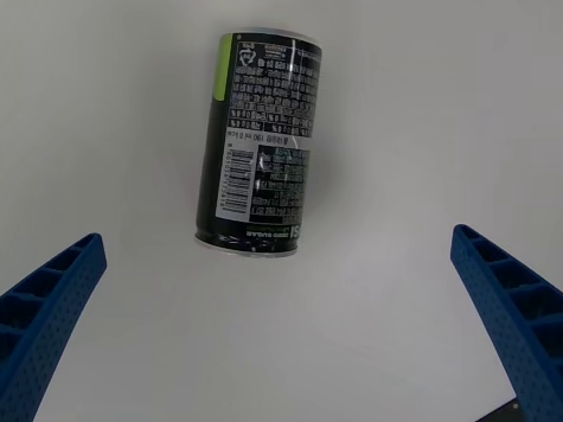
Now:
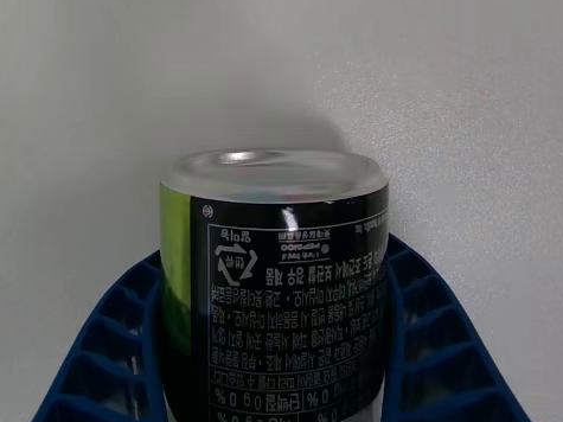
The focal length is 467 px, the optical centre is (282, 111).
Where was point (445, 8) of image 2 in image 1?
out of view
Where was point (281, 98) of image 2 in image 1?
[281, 25]
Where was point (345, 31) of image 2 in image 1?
out of view
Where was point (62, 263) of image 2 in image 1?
[163, 96]
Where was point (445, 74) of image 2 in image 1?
[362, 18]
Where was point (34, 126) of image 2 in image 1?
[155, 29]
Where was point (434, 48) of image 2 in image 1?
[357, 5]
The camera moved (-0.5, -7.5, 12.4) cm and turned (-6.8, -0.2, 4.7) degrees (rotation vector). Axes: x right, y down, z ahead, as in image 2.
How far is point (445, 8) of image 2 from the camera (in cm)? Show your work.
In image 1: out of view, so can't triangulate
Depth ≈ 12.7 cm
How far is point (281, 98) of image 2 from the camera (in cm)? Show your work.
In image 1: (281, 25)
Lens distortion: small
Without the rotation = (281, 25) rotated by (6.8, 0.2, -4.7) degrees = (273, -33)
Parallax in y = -33 − 98 = -131 px
Pixels from centre = -33 − 111 = -144 px
Depth = (focal length × move down − pixels from centre × move ahead) / parallax = (467 × (-7.5) − (-144) × 12.4) / (-131) = (-3502.5 − (-1785.6)) / (-131) = -1716.9 / (-131) = 13.1 cm
